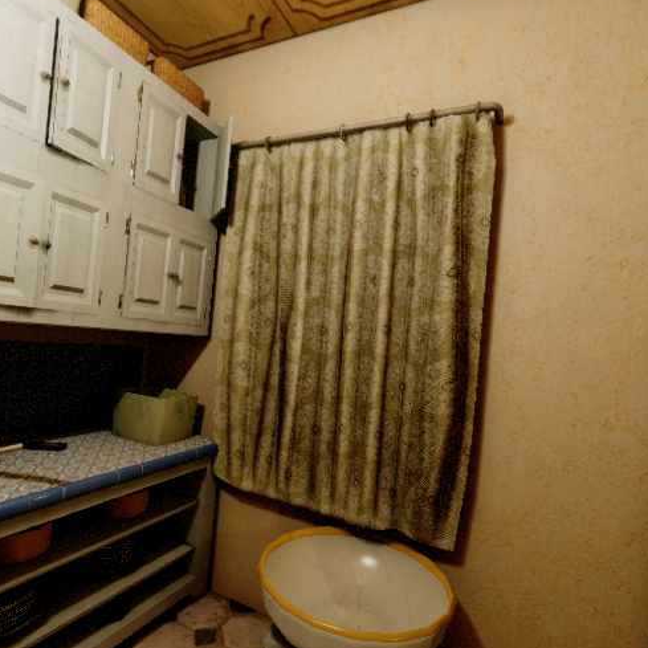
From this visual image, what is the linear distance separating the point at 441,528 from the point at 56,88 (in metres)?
2.12

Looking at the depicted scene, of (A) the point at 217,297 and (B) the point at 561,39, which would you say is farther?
(A) the point at 217,297

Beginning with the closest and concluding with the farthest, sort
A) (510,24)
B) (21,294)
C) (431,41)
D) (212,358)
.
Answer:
(21,294), (510,24), (431,41), (212,358)

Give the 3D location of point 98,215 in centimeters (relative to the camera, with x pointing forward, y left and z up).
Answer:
(161, 88, 42)

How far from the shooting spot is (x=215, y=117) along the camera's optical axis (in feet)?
7.89

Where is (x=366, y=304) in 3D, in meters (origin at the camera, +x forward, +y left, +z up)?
(1.89, -0.18, 0.08)

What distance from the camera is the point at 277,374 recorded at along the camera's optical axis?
6.71 ft

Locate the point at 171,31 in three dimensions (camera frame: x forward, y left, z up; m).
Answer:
(2.22, 0.80, 1.53)

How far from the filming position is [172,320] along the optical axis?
6.59 feet

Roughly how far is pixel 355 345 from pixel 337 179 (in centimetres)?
77

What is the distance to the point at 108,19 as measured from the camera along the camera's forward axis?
5.69 ft

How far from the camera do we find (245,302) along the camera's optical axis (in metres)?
2.10

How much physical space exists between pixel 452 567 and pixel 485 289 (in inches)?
44.7

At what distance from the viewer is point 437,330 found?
167cm

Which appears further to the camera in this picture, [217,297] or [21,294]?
[217,297]

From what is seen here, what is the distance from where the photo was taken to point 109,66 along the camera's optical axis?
1622 mm

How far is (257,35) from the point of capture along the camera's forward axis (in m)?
2.22

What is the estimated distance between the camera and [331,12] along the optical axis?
6.74 ft

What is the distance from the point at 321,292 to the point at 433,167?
0.69m

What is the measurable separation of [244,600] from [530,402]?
169 cm

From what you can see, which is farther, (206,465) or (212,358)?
(212,358)

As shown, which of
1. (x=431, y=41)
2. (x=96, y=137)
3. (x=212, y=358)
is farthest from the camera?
(x=212, y=358)

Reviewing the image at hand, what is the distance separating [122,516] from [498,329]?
1788 mm
